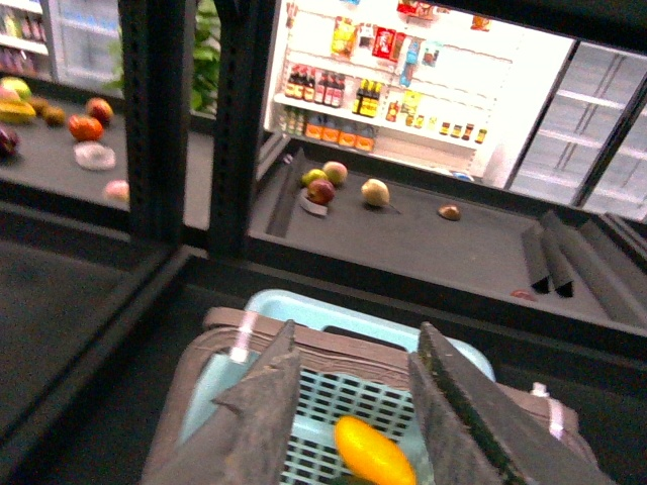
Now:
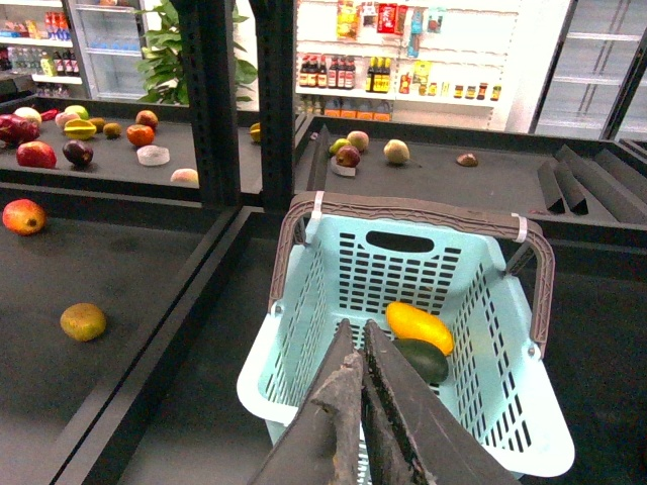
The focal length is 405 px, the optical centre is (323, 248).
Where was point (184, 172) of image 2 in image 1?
[122, 187]
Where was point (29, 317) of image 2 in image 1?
out of view
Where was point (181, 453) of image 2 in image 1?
out of view
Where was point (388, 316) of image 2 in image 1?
[337, 434]
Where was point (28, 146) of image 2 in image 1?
out of view
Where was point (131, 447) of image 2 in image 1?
out of view
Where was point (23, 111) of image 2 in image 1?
out of view
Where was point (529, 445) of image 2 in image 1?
out of view
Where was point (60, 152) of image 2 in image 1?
out of view
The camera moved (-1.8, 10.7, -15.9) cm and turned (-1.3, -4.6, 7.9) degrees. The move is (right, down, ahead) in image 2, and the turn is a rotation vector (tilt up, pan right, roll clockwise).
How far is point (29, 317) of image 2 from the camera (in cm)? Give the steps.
Match in image 1: out of view, so can't triangulate
Depth ≈ 70.3 cm
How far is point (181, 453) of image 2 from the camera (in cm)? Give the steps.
Match in image 1: out of view, so can't triangulate
Depth ≈ 51.1 cm
